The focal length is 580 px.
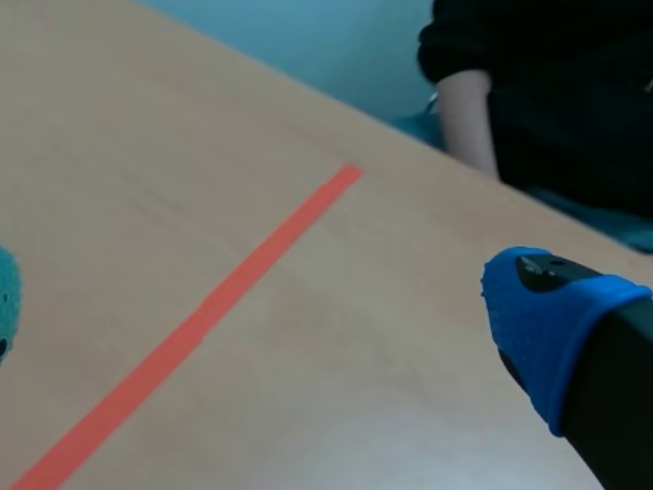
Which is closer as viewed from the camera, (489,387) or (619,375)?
(619,375)

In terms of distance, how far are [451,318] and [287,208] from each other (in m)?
0.17

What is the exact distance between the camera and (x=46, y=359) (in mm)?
359

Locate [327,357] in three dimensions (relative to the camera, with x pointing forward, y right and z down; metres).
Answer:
(0.413, 0.000, 0.081)

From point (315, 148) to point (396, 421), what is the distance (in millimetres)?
297

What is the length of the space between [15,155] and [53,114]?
6.8 cm

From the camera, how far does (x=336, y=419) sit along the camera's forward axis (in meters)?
0.38

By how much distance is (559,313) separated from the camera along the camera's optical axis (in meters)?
0.10

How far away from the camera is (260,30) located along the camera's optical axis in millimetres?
1075

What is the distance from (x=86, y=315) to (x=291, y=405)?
0.501 feet

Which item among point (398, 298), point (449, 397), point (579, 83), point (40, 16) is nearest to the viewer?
point (449, 397)

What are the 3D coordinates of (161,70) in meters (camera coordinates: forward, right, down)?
(0.618, -0.177, -0.189)

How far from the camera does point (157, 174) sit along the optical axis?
1.650 ft

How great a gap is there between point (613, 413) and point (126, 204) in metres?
0.44

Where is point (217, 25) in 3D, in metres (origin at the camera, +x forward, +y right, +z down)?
(1.059, -0.200, -0.404)

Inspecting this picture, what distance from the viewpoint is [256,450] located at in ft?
1.15

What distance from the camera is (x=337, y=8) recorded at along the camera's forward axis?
105.0 centimetres

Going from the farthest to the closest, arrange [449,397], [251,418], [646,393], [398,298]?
1. [398,298]
2. [449,397]
3. [251,418]
4. [646,393]

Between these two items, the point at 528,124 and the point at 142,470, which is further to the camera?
the point at 528,124

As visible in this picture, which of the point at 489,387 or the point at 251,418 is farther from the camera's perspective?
the point at 489,387

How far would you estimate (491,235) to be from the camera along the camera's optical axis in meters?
0.56

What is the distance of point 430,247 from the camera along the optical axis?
1.712 feet

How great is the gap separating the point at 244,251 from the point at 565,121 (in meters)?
0.53
